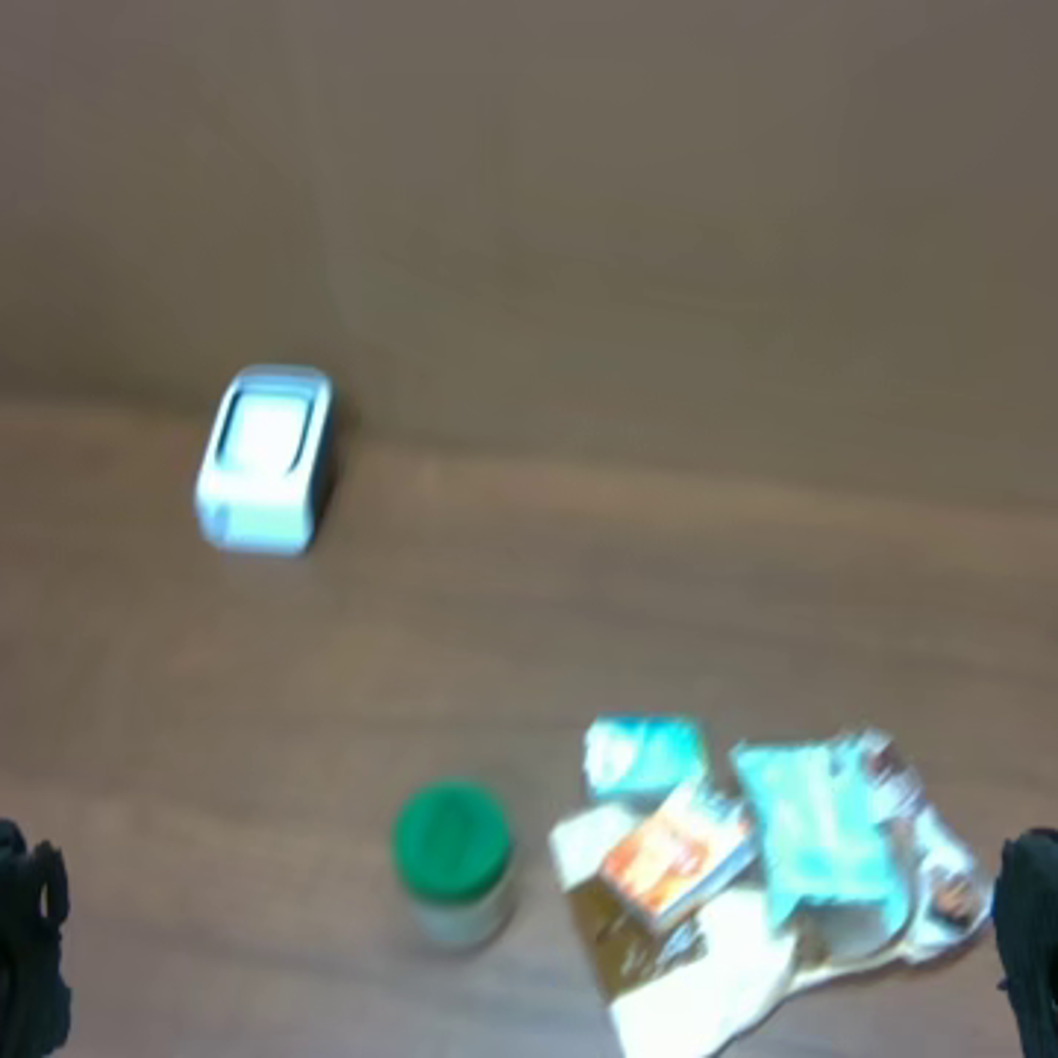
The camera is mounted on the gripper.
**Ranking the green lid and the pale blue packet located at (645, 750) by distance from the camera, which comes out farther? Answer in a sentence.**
The pale blue packet is farther.

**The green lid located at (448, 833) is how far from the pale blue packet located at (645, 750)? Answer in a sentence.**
I get 15.1 cm.

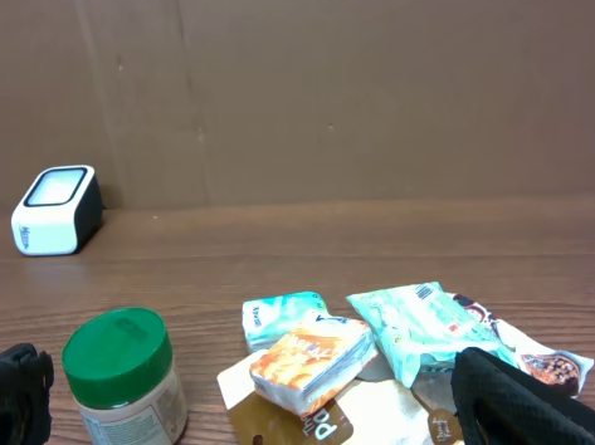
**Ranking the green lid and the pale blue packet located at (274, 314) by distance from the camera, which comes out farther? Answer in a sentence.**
The pale blue packet is farther.

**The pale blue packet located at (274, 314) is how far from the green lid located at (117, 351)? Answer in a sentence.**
I get 14.5 cm.

